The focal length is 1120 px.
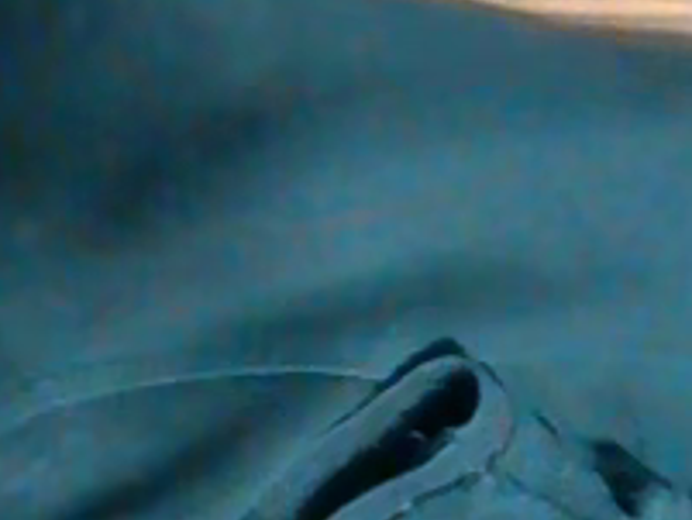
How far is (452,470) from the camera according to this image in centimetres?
23.9

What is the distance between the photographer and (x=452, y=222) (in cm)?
25.2

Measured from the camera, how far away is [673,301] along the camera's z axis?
282 millimetres

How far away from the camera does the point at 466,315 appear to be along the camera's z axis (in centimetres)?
25.1

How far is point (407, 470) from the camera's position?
235 millimetres

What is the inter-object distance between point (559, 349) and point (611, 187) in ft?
0.139

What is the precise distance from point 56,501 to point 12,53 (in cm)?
8.3

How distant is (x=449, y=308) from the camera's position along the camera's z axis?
249 millimetres

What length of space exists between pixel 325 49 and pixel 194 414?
0.082 metres

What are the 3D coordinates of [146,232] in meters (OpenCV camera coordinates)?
(-0.039, -0.005, 0.215)

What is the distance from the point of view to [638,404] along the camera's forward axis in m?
0.275

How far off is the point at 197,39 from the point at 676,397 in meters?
0.148

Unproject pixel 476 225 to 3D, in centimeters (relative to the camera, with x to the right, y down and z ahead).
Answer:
(2.9, -0.8, 25.5)

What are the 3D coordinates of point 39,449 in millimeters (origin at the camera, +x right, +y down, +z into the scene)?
(-56, 34, 200)

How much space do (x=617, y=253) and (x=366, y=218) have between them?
0.230ft

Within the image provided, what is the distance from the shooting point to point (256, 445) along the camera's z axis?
0.222 m

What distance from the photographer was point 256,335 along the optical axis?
0.742ft
